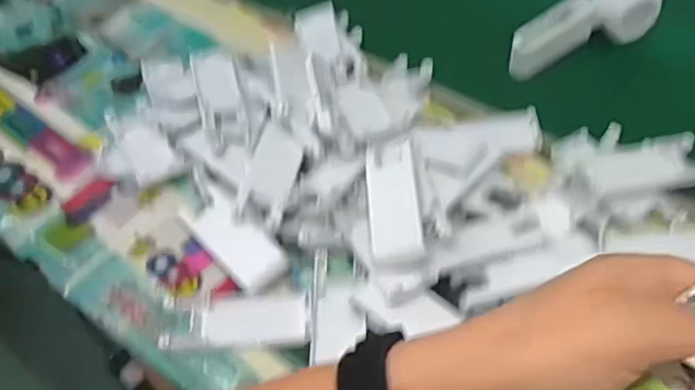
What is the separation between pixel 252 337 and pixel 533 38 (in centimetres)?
38.5

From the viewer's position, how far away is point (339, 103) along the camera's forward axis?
0.542 meters

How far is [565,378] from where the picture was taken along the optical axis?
0.215 meters

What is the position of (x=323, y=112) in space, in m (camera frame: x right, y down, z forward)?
(-0.019, -0.068, 0.506)

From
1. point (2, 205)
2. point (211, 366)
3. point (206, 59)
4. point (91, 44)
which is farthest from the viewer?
point (91, 44)

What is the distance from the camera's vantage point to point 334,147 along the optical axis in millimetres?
513

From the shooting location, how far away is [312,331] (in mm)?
432

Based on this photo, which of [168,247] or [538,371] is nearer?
[538,371]

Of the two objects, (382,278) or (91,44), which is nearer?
(382,278)

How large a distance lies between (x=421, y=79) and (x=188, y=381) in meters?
0.332

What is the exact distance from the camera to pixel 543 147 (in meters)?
0.522

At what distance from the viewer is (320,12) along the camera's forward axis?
2.022 ft

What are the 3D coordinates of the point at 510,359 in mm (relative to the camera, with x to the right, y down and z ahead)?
(58, 58, 218)

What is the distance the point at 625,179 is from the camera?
1.590 feet

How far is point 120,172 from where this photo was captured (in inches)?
21.17

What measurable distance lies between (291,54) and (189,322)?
251mm

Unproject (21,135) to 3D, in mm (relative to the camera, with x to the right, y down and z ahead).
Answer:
(-301, -55, 572)

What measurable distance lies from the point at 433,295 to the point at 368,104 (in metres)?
0.192

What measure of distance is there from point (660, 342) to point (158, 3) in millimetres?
629

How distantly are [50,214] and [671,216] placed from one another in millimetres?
496

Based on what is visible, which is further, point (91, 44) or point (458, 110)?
point (91, 44)

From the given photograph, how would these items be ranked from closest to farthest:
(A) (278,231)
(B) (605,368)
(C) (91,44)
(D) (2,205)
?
(B) (605,368), (A) (278,231), (D) (2,205), (C) (91,44)

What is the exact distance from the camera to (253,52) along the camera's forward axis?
630mm
